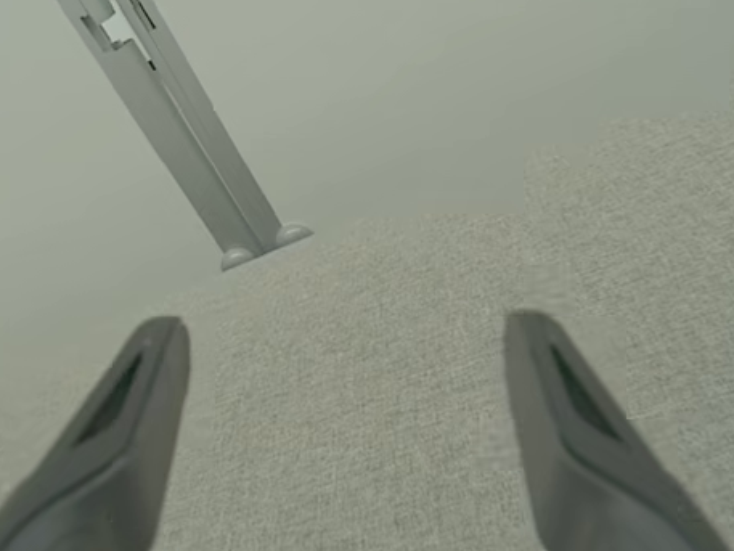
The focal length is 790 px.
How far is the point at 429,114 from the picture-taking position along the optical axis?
0.731 m

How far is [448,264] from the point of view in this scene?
0.370 metres

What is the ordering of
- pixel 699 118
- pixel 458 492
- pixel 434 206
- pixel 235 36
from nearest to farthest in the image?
pixel 458 492, pixel 699 118, pixel 434 206, pixel 235 36

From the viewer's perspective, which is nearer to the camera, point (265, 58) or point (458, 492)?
point (458, 492)

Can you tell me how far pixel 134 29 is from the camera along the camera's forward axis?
68.5 cm

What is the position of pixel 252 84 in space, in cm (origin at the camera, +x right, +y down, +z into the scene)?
(-10.5, -17.4, 71.4)

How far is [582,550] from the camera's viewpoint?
8.2 cm

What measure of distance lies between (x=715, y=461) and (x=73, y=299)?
74.5 centimetres

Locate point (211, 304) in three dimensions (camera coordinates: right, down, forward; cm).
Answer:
(-8.9, 1.7, 44.6)

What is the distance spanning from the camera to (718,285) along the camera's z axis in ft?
0.942

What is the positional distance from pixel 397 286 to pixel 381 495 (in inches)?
4.88

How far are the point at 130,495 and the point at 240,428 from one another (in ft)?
0.834

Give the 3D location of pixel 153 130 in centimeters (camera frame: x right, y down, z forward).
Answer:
(-20.4, -13.7, 74.1)

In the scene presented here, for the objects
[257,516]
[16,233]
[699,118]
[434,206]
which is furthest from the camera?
[16,233]

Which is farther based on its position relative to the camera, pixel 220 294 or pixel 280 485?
pixel 220 294

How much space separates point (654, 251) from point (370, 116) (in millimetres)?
452

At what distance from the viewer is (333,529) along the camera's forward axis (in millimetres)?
267

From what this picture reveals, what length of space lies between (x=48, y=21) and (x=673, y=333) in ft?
2.008

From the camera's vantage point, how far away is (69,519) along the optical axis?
2.93 inches

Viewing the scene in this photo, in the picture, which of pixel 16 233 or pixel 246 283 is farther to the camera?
pixel 16 233

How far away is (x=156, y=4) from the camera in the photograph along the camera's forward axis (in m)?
0.673

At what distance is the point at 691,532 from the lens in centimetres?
7.5

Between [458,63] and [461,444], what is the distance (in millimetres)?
497
